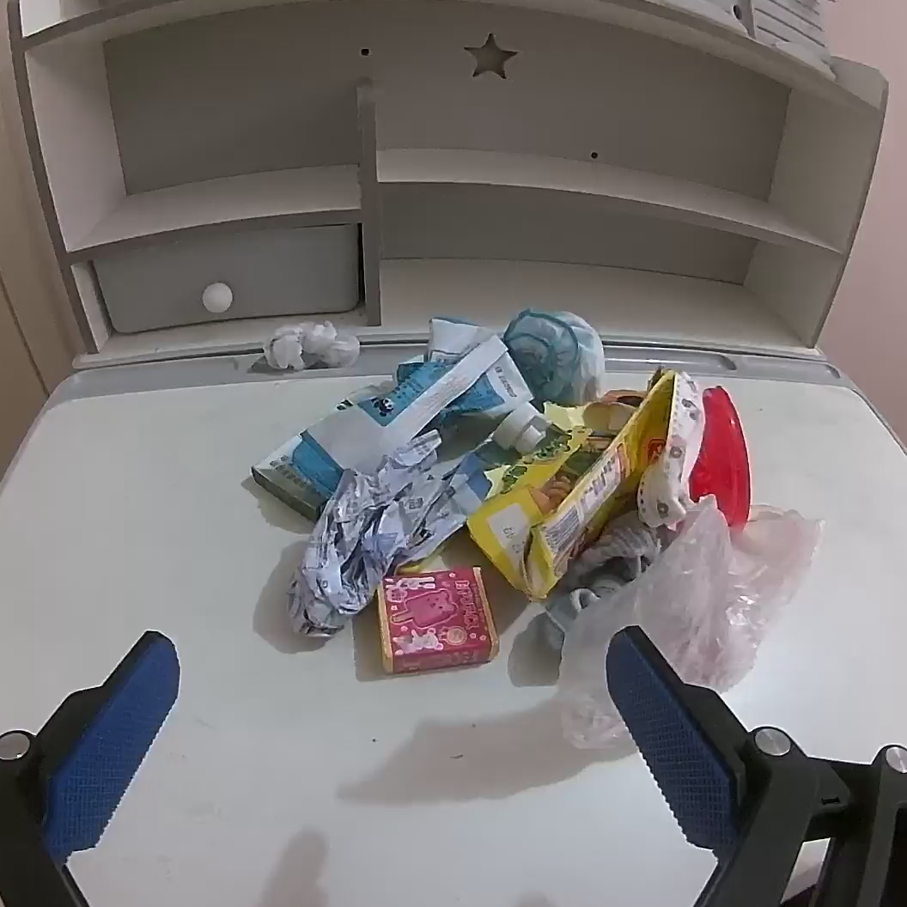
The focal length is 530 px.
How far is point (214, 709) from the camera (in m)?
0.217
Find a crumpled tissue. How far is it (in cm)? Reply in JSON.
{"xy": [313, 343], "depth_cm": 37.8}
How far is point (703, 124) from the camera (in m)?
0.393
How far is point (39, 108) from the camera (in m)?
0.260
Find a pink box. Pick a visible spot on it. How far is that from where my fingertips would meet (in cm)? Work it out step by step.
Where the fingertips would meet: at (385, 625), depth ≈ 13.1 cm
Pink box: at (437, 621), depth ≈ 22.9 cm
Forward = object depth − fingertip depth = 22.9 − 13.1 = 9.8 cm
Right of the fingertips ≈ 2.3 cm
Down from the fingertips ≈ 2.5 cm
Total distance = √(forward² + right² + down²) = √(9.8² + 2.3² + 2.5²) = 10.4 cm
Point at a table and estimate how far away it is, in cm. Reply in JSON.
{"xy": [179, 831], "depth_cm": 17.7}
